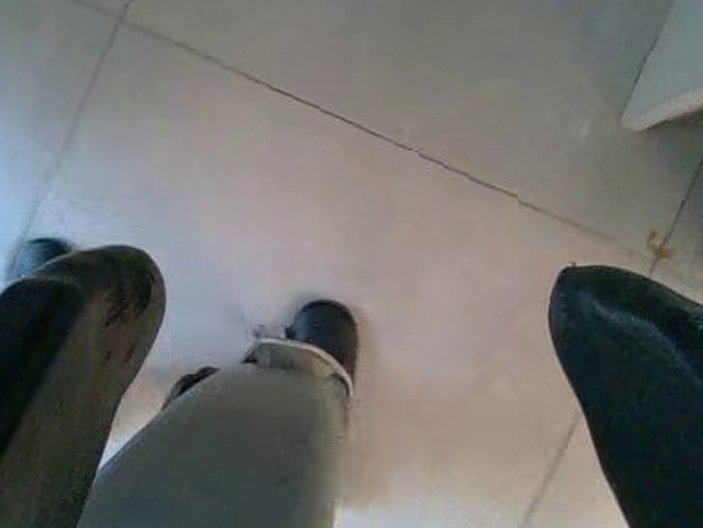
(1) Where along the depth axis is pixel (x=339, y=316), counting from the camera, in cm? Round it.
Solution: 60 cm
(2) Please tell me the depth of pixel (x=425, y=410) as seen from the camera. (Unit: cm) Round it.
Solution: 62 cm
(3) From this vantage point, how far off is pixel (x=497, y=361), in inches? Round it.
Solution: 24 in
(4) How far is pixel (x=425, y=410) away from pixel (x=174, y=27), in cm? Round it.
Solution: 44 cm
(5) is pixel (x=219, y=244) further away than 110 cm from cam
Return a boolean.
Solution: false
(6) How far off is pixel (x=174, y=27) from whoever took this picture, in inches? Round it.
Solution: 23 in
